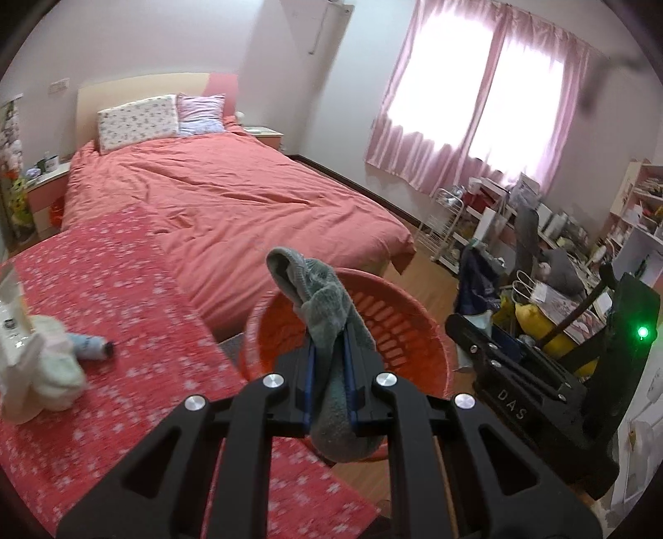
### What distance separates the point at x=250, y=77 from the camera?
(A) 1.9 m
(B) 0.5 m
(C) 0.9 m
A

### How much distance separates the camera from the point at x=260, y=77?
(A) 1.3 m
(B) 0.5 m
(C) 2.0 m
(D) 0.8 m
C

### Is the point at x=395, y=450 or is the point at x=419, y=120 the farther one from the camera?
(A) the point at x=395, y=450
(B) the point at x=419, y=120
B

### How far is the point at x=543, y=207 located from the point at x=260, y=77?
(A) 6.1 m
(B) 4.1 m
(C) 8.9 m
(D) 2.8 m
D

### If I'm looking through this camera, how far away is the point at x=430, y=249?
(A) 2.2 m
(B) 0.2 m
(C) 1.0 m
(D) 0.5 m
A

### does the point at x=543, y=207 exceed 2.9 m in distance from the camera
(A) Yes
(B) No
B

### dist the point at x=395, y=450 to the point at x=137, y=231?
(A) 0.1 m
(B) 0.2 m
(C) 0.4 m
C

